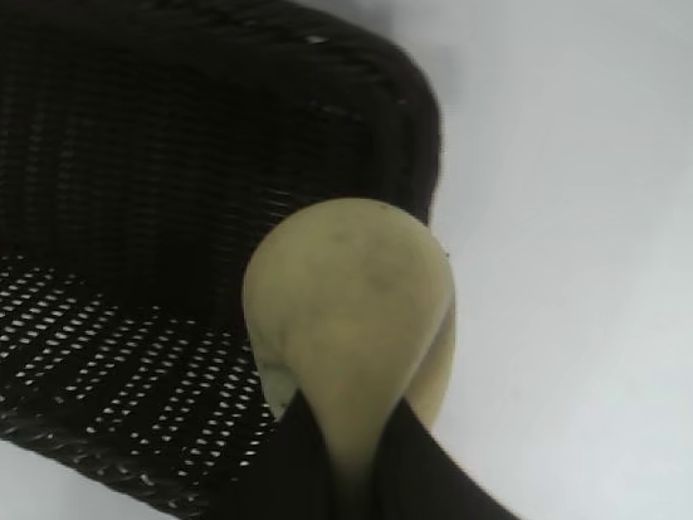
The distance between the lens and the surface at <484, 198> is 28.3 centimetres.
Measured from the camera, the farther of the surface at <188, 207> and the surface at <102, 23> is the surface at <188, 207>.
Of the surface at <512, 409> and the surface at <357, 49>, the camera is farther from the surface at <512, 409>.
